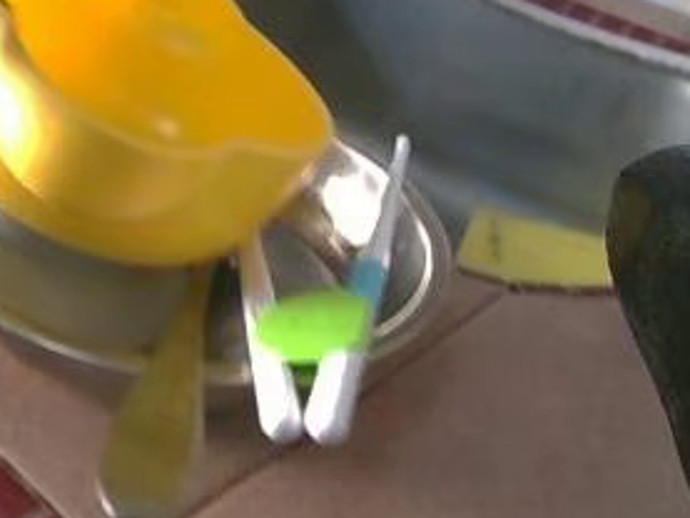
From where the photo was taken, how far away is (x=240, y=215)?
215 millimetres

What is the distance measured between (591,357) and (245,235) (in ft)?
0.405

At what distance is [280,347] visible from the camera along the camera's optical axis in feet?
0.661

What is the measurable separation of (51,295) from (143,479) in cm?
5.5

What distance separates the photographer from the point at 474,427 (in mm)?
262

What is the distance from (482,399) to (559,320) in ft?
0.175

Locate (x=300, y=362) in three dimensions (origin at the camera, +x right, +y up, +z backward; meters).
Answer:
(-0.009, -0.020, -0.200)

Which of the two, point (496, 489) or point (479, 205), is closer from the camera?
point (496, 489)

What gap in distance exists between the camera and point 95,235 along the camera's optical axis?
19.9 cm

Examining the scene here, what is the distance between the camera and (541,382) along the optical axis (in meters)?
0.285

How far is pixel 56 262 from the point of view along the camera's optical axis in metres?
0.221

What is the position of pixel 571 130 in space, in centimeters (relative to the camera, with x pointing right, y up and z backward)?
(13.5, 7.9, -61.8)

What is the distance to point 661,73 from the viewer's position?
0.572m

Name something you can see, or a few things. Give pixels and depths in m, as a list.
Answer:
- green-and-white utensil (327, 310): 0.213 m
- shallow round metal dish (384, 262): 0.245 m

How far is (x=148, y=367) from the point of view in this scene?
0.207 m

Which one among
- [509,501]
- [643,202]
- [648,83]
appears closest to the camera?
[643,202]

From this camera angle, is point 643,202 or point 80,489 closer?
point 643,202

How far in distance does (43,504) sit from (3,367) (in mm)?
40
